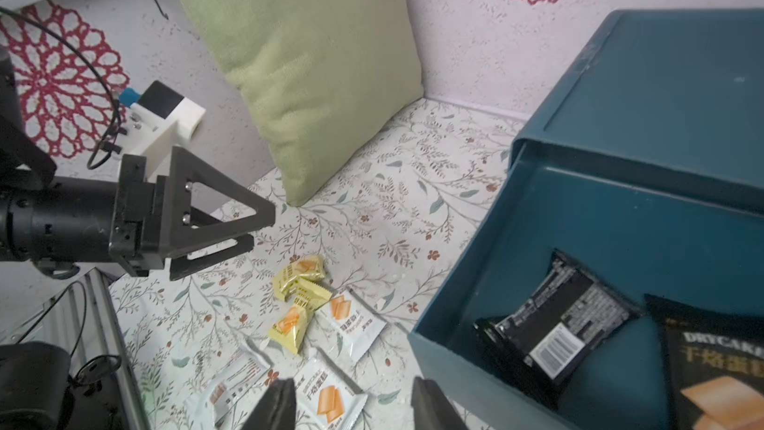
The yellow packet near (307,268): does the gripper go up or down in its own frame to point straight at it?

To aim directly at the yellow packet near (307,268), the end effector must shift, in its own frame, down.

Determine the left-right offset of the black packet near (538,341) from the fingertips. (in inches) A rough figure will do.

I need to move sideways to line up with the black packet near (538,341), and the move is 4 inches right.

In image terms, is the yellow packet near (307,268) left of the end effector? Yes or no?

yes

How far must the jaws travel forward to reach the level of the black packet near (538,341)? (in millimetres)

In the gripper's forward direction, the gap from the tips to the black packet near (538,341) measures 64 millimetres.

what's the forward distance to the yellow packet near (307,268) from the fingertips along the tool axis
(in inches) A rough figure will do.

The fingertips would draw even with the yellow packet near (307,268) after a forward move of 12 inches.

